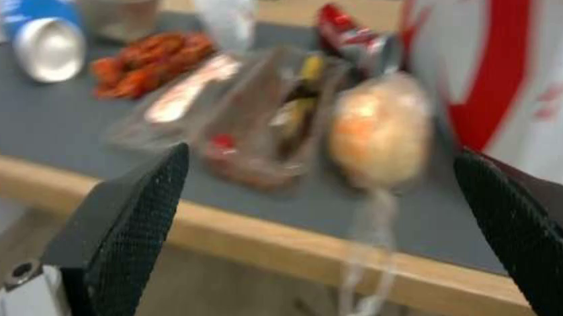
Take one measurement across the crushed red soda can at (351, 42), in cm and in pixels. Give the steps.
Actual span ~ 12.0 cm
Edges: (317, 21), (395, 69)
Span in the image = sqrt((395 - 317)**2 + (69 - 21)**2) = 92 px
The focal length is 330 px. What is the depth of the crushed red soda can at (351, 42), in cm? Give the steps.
Distance from the camera = focal length * actual span / span in the image = 330 * 12.0 / 92 = 43.0 cm
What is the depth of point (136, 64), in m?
0.40
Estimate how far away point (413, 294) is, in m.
0.21
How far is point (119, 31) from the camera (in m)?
0.49
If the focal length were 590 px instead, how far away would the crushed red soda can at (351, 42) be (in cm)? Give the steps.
Distance from the camera = focal length * actual span / span in the image = 590 * 12.0 / 92 = 77.0 cm
